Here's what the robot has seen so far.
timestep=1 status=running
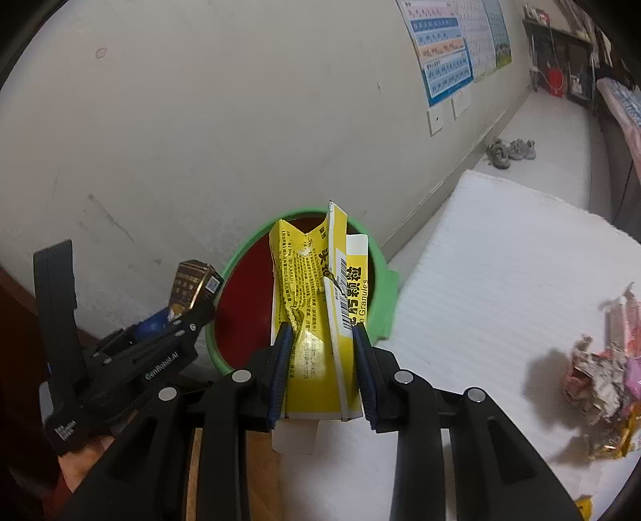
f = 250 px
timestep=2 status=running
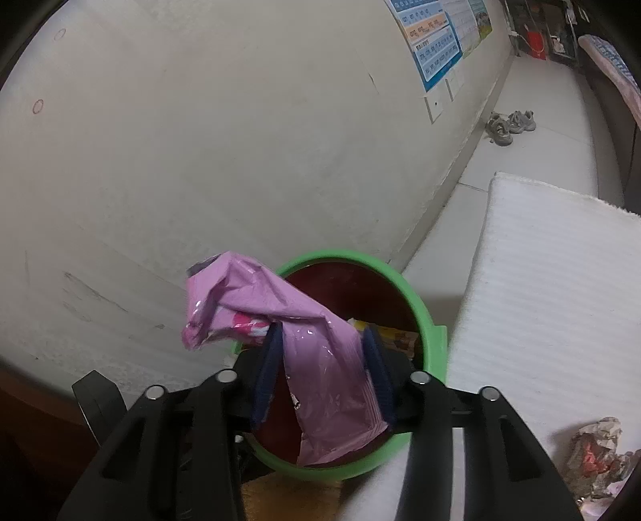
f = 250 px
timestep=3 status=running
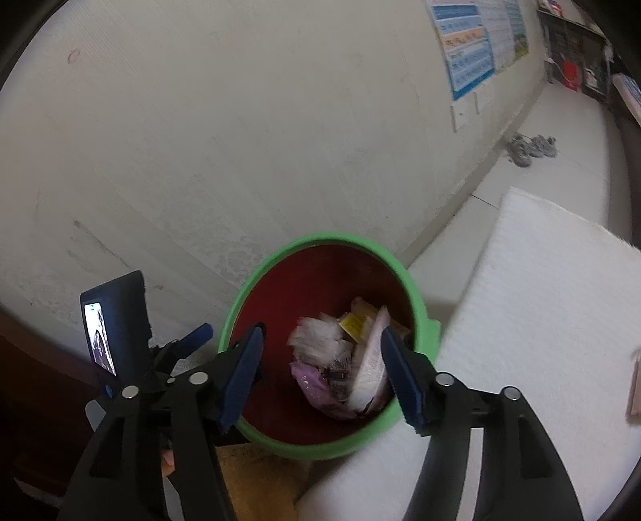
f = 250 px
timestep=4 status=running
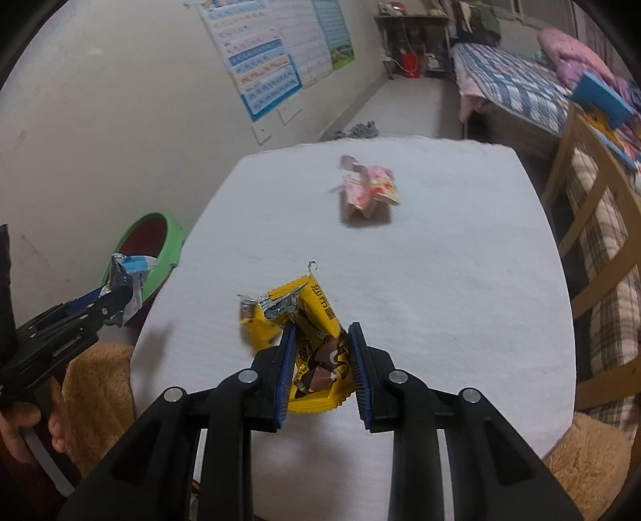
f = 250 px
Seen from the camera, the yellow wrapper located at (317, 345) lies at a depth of 4 inches.
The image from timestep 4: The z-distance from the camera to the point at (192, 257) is 13 inches.
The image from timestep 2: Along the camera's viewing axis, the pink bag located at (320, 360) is 4 inches out.
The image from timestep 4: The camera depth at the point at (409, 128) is 46 inches.
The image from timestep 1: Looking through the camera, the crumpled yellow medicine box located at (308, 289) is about 5 inches away.
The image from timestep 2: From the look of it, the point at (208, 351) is 16 inches from the camera.
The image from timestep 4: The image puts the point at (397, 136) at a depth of 45 inches.
